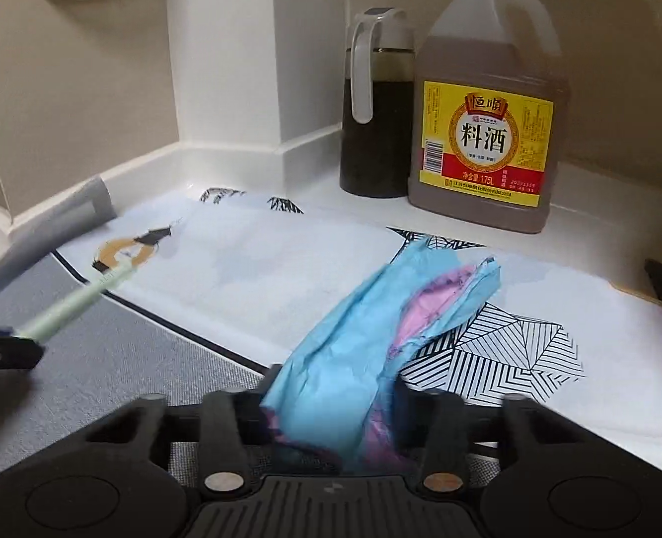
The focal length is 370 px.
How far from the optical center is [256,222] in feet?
1.00

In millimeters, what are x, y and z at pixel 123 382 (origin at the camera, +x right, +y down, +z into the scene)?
(-109, 58, 164)

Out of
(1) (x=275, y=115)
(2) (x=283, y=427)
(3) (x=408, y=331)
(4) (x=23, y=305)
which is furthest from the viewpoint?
(1) (x=275, y=115)

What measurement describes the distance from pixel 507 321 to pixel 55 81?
41.3 centimetres

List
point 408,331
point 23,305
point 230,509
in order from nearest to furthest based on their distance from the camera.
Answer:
point 230,509 < point 408,331 < point 23,305

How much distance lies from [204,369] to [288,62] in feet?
0.96

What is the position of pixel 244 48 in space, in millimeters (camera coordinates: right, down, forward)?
(-86, -218, 311)

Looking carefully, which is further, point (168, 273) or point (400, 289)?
point (168, 273)

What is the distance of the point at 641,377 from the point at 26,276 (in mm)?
435

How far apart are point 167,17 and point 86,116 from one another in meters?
0.15

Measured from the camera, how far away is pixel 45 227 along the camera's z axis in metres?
0.25

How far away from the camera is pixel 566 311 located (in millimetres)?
177

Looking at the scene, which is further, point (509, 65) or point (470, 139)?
point (470, 139)

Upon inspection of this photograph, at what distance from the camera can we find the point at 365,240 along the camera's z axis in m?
0.26

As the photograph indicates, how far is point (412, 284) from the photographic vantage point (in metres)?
0.15

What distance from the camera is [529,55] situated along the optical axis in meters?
0.24

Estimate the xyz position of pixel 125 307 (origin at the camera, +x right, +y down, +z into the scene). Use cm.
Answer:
(-13.8, 2.4, 21.9)

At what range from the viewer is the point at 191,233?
0.30m

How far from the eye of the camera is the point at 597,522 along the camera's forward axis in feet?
0.12

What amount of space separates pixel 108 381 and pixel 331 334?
0.425 feet

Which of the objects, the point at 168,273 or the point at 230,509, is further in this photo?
the point at 168,273

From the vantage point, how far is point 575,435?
62 millimetres

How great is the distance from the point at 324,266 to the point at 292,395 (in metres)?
0.14
